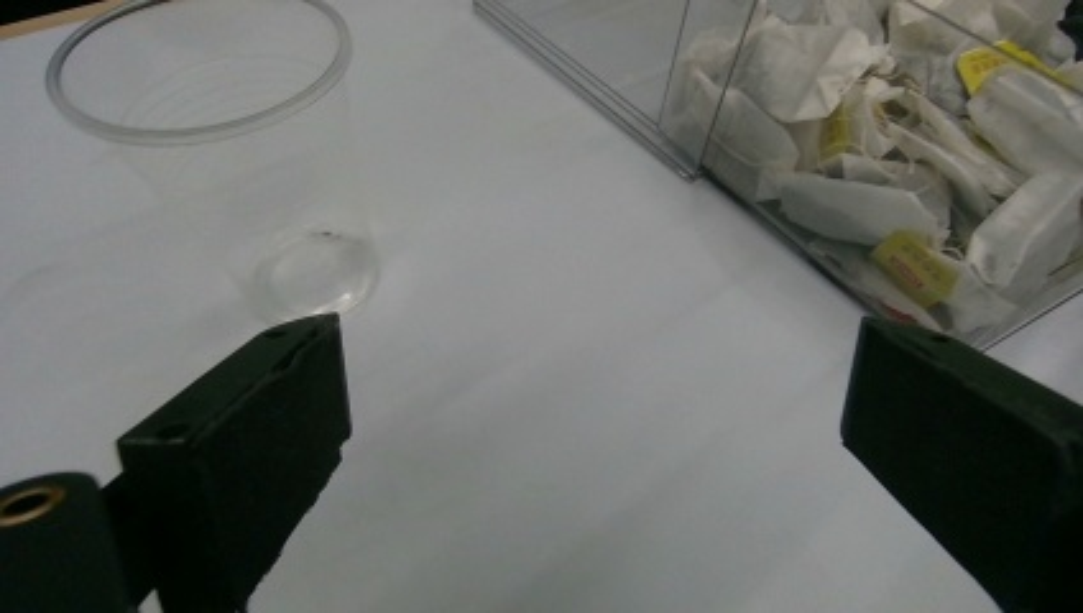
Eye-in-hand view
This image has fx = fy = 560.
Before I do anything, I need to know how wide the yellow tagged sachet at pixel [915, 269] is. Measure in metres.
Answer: About 0.018 metres.
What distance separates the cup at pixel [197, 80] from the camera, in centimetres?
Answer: Roughly 16.0 centimetres.
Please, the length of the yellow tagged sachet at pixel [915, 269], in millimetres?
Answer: Around 28 millimetres long.
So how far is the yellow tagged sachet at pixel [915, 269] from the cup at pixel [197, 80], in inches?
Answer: Roughly 9.5 inches.
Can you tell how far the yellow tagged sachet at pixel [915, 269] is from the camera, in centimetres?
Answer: Roughly 19.7 centimetres.
